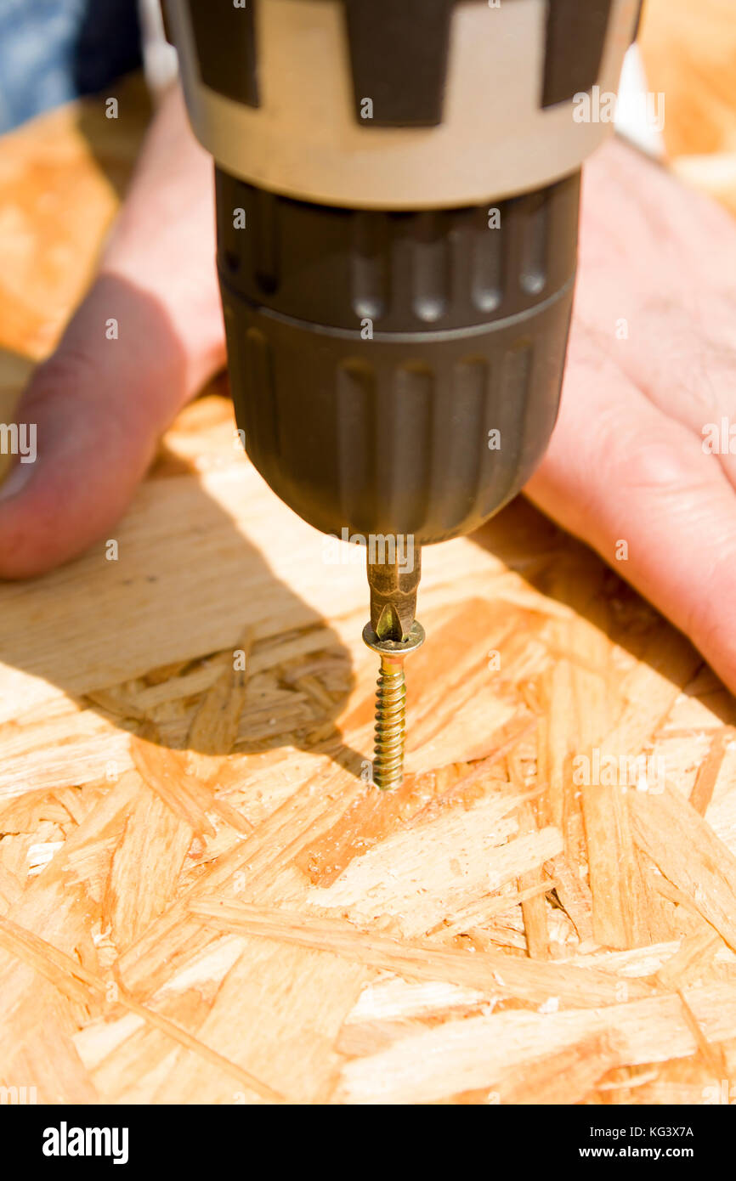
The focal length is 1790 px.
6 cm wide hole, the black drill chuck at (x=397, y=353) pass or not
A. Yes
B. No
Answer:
A. Yes
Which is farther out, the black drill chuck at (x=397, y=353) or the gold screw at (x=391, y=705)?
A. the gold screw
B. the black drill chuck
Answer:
A. the gold screw
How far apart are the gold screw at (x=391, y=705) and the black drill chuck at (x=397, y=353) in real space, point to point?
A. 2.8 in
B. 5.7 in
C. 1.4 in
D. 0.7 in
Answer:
A. 2.8 in
